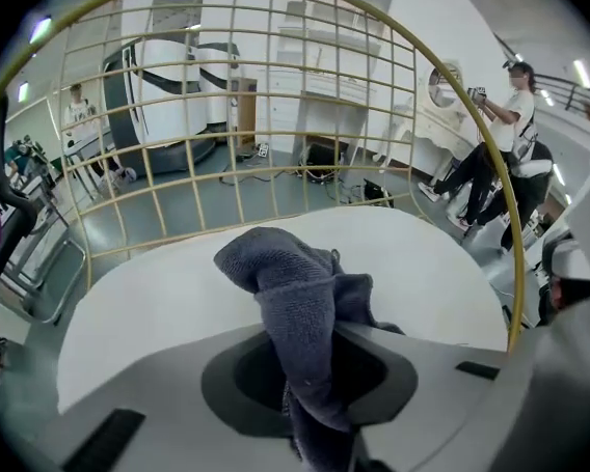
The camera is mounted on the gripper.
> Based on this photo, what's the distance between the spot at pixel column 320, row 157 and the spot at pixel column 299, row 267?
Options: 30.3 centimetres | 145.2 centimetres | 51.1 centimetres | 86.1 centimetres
145.2 centimetres
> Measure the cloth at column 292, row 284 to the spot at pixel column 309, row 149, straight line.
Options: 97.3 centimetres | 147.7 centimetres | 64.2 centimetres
147.7 centimetres
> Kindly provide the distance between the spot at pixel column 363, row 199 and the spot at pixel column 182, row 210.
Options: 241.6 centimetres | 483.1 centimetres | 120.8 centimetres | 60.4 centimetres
120.8 centimetres
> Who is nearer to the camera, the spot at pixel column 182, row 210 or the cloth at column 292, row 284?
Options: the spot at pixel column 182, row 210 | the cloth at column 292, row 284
the cloth at column 292, row 284
